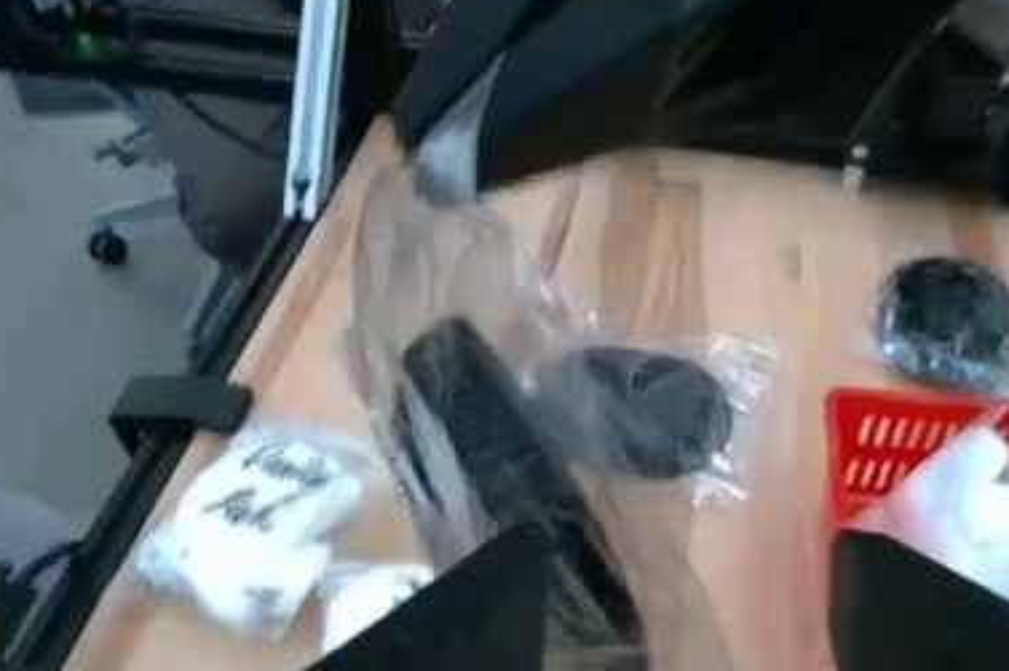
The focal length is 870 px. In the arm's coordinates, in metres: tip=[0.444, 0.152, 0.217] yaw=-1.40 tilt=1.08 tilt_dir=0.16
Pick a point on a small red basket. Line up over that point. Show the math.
Small red basket: at (887, 429)
Spot straight below the gripper: below the image
Offset right in the image ≈ 0.113 m
Offset up in the image ≈ 0.176 m
Image right, in the arm's axes = (cos(yaw), sin(yaw)) = (cos(-1.40), sin(-1.40)) = (0.170, -0.985)
Image up, in the arm's axes = (-sin(yaw), cos(yaw)) = (0.985, 0.170)
Move = offset right × image right + offset up × image up = 0.113 × (0.170, -0.985) + 0.176 × (0.985, 0.170) = (0.193, -0.081) m
New position = tip + move = (0.444, 0.152) + (0.193, -0.081) = (0.637, 0.071) m
Distance to move = √(0.193² + (-0.081)²) = 0.209 m
Lined up before moving (within 0.02 m)? 0.209 ≥ 0.02, so no
